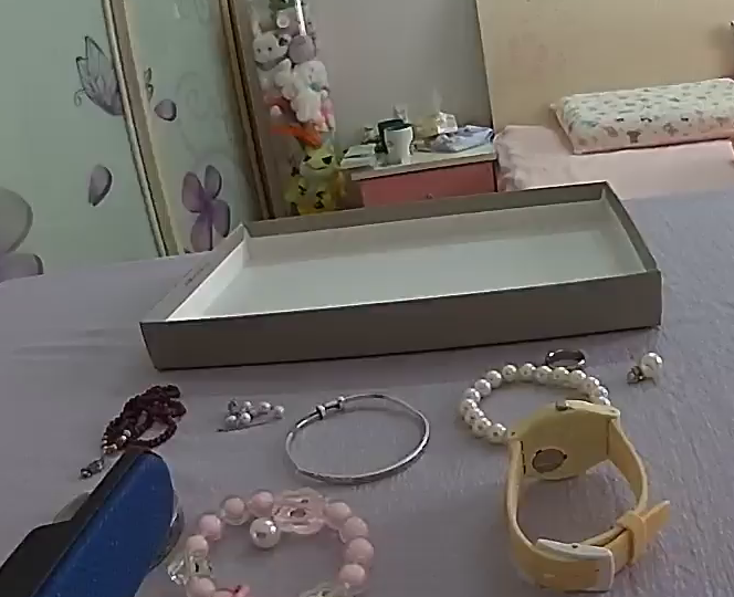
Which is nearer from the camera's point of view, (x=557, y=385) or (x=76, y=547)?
(x=76, y=547)

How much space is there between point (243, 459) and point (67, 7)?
141.0cm

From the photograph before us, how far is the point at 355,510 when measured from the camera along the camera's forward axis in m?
0.285

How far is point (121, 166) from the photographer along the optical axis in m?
1.590

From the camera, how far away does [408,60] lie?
2.350m

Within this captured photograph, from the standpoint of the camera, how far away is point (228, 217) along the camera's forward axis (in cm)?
220.7

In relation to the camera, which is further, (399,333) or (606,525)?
(399,333)

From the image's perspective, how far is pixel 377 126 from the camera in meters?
2.444

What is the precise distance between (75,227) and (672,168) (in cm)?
147.6

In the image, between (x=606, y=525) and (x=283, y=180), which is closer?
(x=606, y=525)

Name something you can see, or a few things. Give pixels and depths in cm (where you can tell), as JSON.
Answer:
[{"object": "pearl bracelet", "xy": [531, 398]}, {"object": "yellow watch", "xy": [575, 498], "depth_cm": 26.1}, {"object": "ring", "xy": [566, 356]}, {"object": "earring", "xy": [643, 367], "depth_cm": 32.5}]

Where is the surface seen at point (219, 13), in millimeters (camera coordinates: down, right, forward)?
(-1002, -551, 2258)

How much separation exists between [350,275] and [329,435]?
8.34 inches

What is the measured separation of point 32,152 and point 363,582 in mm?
1269

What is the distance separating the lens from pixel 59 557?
7.9cm

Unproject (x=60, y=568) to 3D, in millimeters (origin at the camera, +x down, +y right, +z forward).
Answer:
(35, -40, 77)

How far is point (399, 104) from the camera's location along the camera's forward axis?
7.934 ft

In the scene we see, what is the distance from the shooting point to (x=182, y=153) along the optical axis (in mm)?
1891
